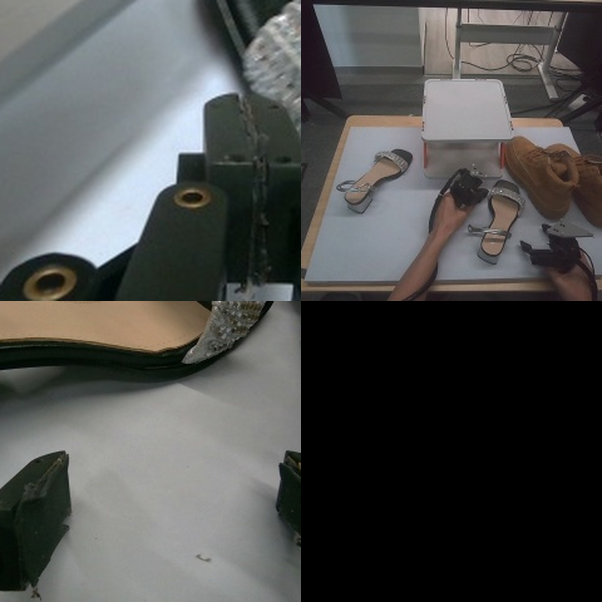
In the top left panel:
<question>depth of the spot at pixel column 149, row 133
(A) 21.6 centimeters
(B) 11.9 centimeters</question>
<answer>(B) 11.9 centimeters</answer>
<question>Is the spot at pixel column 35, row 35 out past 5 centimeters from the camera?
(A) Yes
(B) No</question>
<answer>(A) Yes</answer>
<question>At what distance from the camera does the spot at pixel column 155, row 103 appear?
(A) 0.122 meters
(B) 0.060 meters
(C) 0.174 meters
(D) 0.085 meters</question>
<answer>(A) 0.122 meters</answer>
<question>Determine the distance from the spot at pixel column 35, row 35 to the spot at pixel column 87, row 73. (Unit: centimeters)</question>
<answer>1.7 centimeters</answer>
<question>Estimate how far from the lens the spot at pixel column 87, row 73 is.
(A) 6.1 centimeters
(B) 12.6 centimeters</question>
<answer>(B) 12.6 centimeters</answer>
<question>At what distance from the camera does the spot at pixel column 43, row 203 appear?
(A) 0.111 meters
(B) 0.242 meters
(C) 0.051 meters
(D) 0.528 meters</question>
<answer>(A) 0.111 meters</answer>
